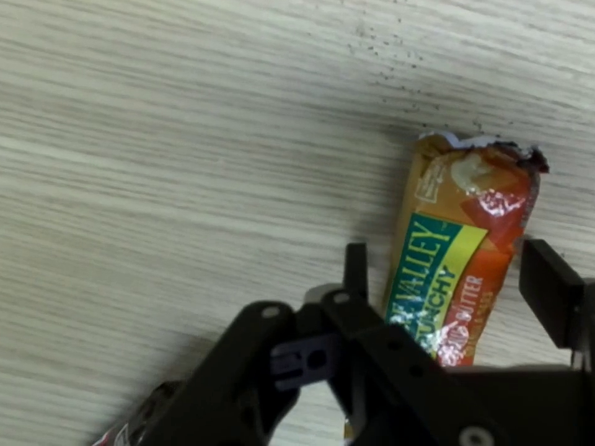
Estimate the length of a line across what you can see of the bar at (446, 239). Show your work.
Real size ≈ 3.9 cm
Edge pixels: (397, 221), (509, 264)
Apparent size = √((509 − 397)² + (264 − 221)²) = 120 px
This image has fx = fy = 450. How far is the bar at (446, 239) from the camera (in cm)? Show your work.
Distance = focal length × real size / apparent size = 450 × 3.9 / 120 = 14.6 cm
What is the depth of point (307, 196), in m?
0.172
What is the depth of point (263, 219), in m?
0.176
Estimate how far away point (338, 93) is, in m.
0.161
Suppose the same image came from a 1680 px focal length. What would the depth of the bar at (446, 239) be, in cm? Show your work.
Distance = focal length × real size / apparent size = 1680 × 3.9 / 120 = 54.6 cm
